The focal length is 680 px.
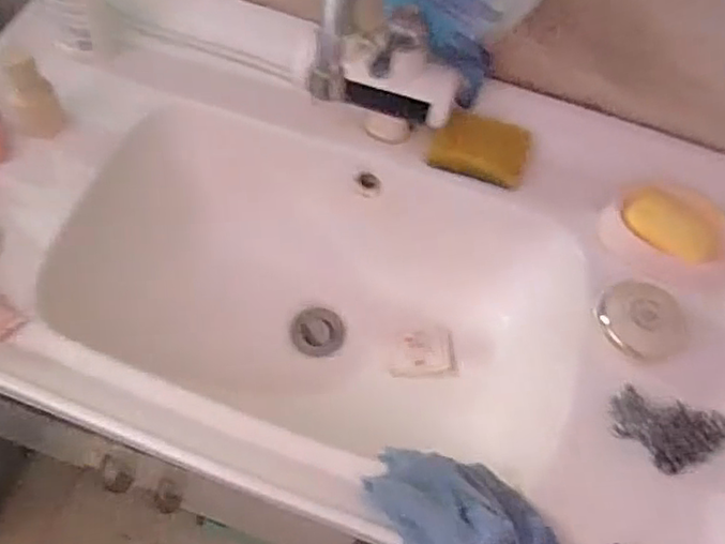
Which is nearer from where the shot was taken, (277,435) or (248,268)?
(277,435)

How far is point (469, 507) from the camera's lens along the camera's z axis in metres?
0.462

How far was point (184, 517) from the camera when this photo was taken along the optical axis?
4.004ft

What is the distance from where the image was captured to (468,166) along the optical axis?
67.8 cm

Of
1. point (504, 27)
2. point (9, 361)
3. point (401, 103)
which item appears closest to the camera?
point (9, 361)

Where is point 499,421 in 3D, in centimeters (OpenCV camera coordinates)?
(13.9, 15.2, 69.1)

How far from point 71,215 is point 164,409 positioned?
20.5 centimetres

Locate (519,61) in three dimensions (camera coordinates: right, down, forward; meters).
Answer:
(0.153, -0.204, 0.660)

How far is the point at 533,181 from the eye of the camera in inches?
26.25

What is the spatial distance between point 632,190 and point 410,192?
0.706 feet

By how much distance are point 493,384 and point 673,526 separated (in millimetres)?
212

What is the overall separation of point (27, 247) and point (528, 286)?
47.2 centimetres

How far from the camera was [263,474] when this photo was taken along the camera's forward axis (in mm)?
537

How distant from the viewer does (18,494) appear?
1.190 meters

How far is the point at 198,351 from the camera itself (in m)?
0.699

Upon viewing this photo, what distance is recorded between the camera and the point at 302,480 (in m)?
0.541

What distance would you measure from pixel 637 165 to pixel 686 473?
0.293 meters

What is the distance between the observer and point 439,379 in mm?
714

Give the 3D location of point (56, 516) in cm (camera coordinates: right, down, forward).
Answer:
(-54.7, 43.7, 119.7)

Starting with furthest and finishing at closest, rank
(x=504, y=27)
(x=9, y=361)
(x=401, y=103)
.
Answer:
(x=401, y=103) → (x=504, y=27) → (x=9, y=361)

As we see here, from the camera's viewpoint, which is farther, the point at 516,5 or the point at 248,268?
the point at 248,268

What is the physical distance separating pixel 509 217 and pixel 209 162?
0.307 m
